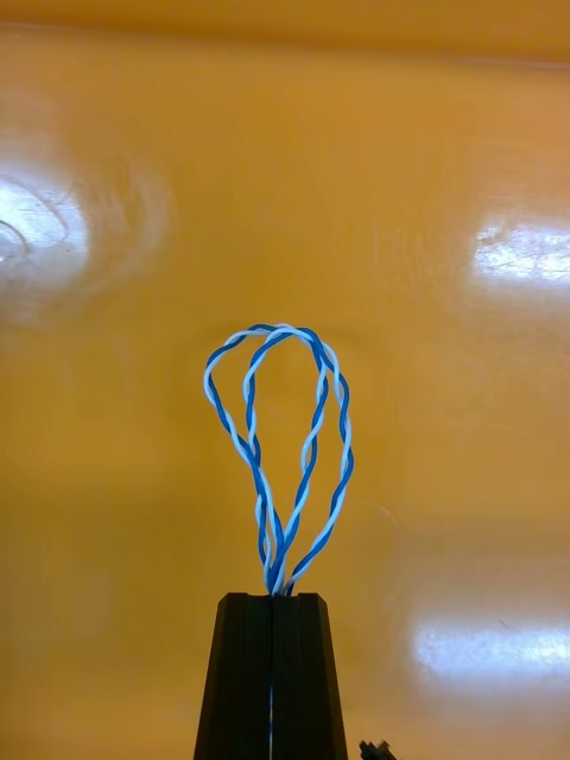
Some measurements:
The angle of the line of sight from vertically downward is 13 degrees.
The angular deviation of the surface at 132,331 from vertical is 90 degrees.
